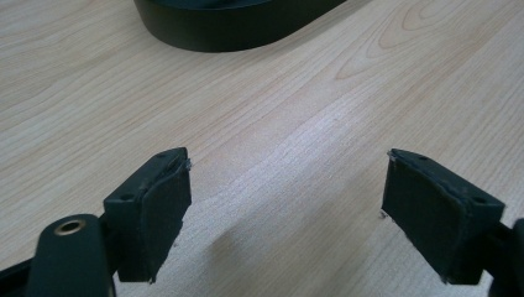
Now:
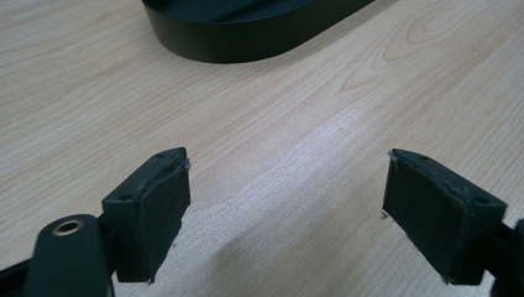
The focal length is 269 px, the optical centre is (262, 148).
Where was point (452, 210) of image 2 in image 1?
on the gripper
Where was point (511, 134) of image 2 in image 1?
[507, 123]
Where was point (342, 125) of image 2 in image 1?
[337, 115]
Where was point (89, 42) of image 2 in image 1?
[73, 31]
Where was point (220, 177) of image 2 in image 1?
[212, 170]
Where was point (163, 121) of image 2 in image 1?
[152, 113]
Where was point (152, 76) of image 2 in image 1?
[140, 66]
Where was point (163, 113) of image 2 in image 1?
[152, 104]
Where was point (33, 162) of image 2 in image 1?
[16, 157]
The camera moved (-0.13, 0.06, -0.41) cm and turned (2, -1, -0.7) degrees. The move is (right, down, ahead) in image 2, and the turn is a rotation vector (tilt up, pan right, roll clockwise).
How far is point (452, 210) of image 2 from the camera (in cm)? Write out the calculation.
Match in image 1: it moves with the camera, so can't triangulate
Depth by eye ≈ 6.5 cm
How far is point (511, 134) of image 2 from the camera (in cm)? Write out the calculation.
Match in image 1: (507, 123)
Lens distortion: small
Corrected for the turn = (507, 123) rotated by (-2, 1, 0.7) degrees = (515, 135)
Disparity in x = 515 - 511 = 4 px, too small to triangulate
Depth by eye ≈ 14.5 cm
